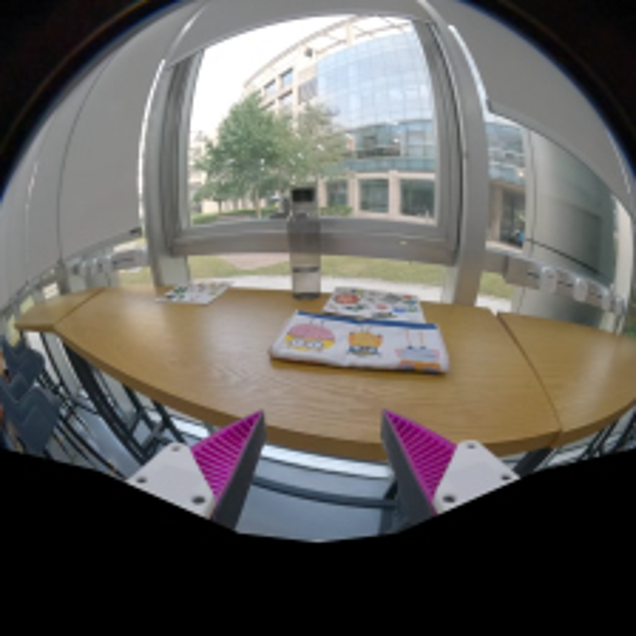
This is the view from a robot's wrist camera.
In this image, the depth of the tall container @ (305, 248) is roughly fifty-one centimetres.
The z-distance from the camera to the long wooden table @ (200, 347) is forty centimetres.
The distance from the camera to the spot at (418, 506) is seven centimetres.
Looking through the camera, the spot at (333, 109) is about fifty centimetres away.
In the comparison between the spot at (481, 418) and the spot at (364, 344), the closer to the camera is the spot at (481, 418).
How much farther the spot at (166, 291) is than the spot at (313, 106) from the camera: sixteen centimetres.
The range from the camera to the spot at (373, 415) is twenty-seven centimetres.
